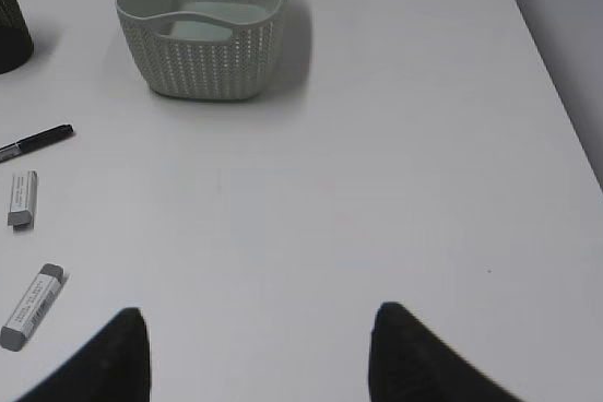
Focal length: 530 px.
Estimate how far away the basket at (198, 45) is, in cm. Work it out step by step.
Physical size ~ 13.8 cm
Edges: (129, 46), (281, 46)
Size in pixels = 281 - 129 = 152 px
Depth = focal length * physical size / size in pixels = 530 * 13.8 / 152 = 48.1 cm
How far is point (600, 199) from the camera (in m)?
0.46
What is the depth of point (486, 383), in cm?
8.7
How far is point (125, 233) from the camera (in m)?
0.43
